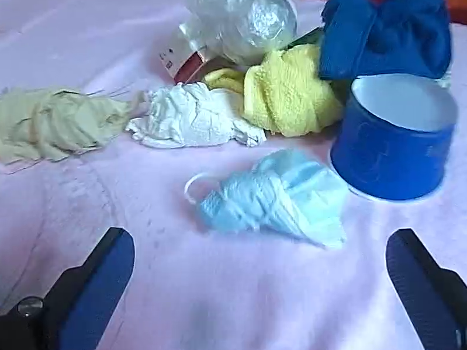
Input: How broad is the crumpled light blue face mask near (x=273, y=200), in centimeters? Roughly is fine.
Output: Approximately 5 cm.
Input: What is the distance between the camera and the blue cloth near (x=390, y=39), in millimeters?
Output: Its depth is about 231 mm.
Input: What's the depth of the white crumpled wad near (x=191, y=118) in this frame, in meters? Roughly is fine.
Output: 0.23 m from the camera.
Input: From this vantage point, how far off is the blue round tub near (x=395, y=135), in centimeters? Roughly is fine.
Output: Around 18 cm.
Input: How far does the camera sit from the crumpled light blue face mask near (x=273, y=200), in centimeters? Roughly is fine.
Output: It's 17 cm away.
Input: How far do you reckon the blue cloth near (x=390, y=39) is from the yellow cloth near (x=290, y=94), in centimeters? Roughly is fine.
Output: I'd say 8 cm.
